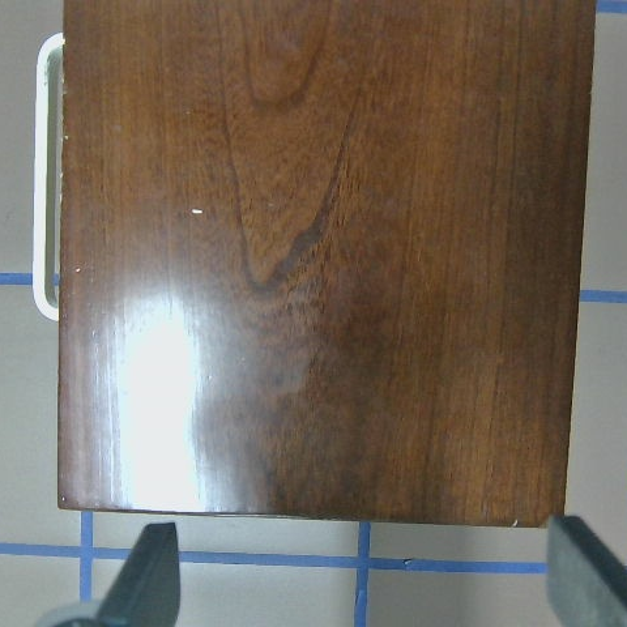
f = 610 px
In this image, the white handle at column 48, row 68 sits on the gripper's left.
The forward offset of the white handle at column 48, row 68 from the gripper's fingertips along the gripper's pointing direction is 22.7 centimetres.
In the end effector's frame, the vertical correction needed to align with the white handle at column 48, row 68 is 18.3 centimetres up.
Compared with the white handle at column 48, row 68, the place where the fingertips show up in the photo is lower.
